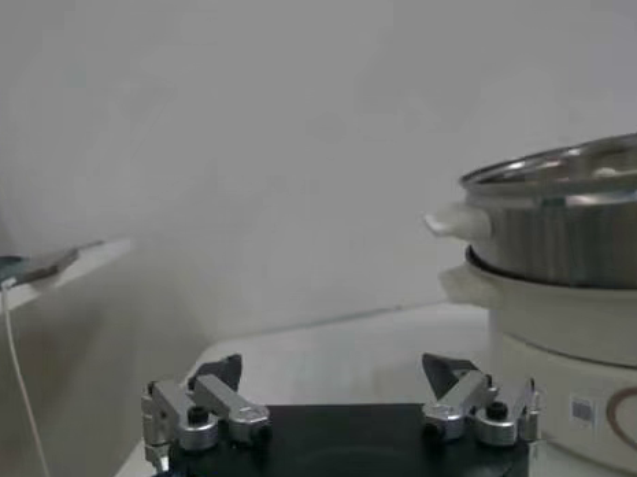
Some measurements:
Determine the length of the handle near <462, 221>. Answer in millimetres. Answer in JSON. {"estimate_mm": 55}
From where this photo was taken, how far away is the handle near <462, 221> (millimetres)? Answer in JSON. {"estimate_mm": 368}
